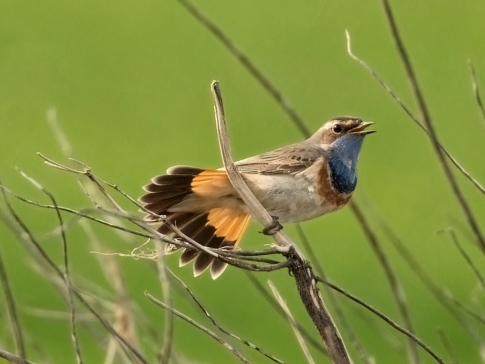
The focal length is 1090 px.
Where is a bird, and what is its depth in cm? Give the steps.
Pixel: (269, 180)
Opposite edges: (158, 229), (372, 132)
Apparent size = √((372 − 158)² + (229 − 132)²) = 235 px
Real size ≈ 14.9 cm
Depth = focal length × real size ÷ apparent size = 1090 × 14.9 ÷ 235 = 69.1 cm
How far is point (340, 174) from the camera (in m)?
0.697
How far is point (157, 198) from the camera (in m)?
0.648
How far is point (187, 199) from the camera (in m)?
0.660
